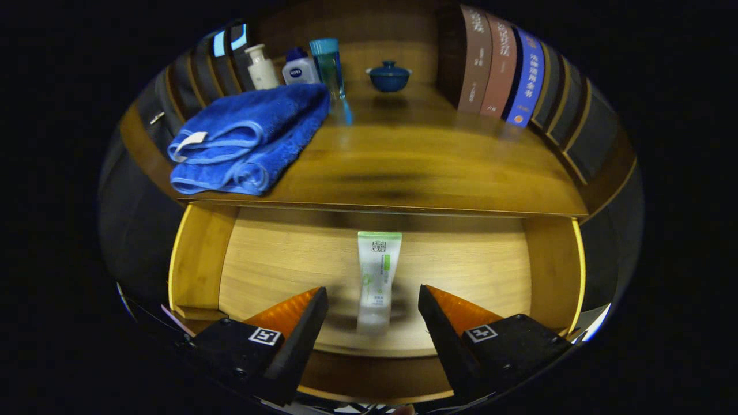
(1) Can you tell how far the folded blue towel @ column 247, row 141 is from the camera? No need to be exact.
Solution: I'd say 0.12 metres.
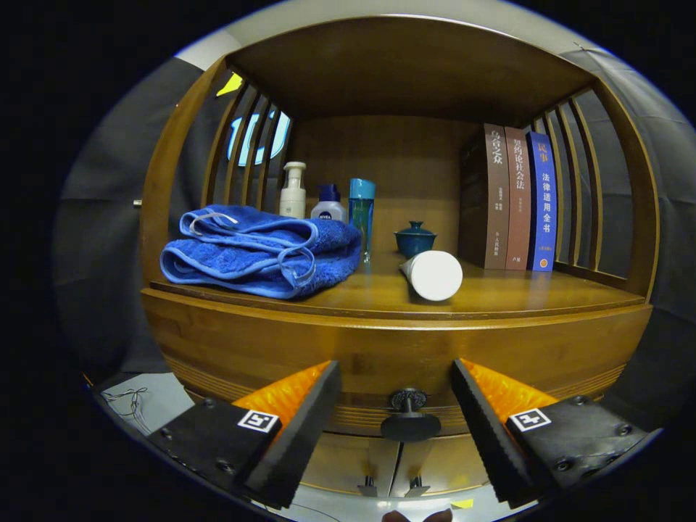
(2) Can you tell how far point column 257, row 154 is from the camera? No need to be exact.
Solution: I'd say 0.37 metres.
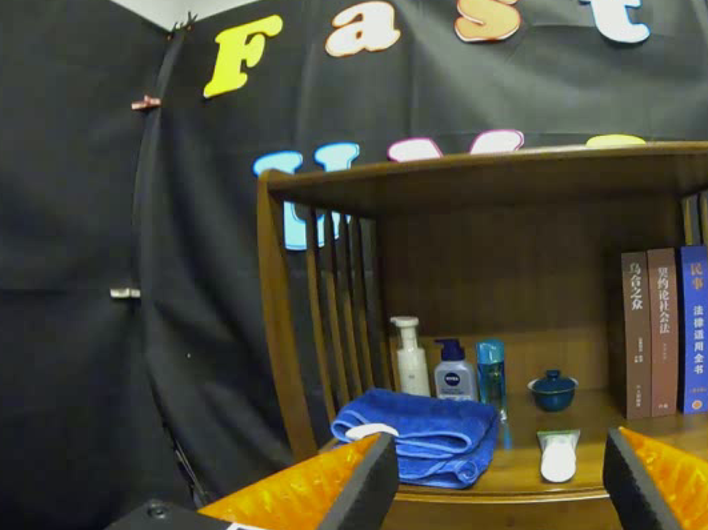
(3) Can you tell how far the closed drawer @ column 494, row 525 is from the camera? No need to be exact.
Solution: I'd say 0.37 metres.
